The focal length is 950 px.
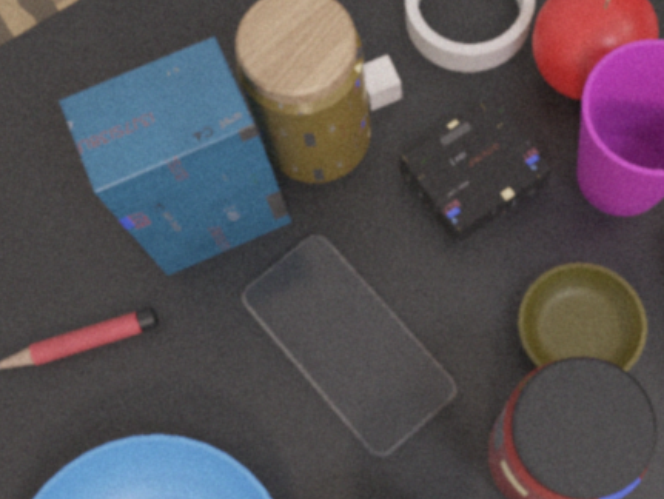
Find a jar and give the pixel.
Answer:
[305,83]

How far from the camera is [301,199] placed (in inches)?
26.06

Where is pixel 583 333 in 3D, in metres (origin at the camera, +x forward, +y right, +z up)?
(0.611, 0.165, -0.055)

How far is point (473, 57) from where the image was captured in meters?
0.66

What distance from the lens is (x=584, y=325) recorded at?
612 millimetres

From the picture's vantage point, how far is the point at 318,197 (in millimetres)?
661

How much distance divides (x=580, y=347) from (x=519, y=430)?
162mm

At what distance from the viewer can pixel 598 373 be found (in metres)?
0.47

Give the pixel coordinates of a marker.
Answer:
[82,339]

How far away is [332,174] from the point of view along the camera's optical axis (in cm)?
64.9

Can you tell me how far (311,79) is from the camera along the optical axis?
0.54m

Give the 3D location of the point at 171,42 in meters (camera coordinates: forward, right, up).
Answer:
(0.710, -0.117, 0.152)

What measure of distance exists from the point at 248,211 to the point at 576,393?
9.74 inches

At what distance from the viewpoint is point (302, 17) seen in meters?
0.56

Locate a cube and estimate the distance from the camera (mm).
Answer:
(381, 82), 659 mm

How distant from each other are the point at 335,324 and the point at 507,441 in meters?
0.17
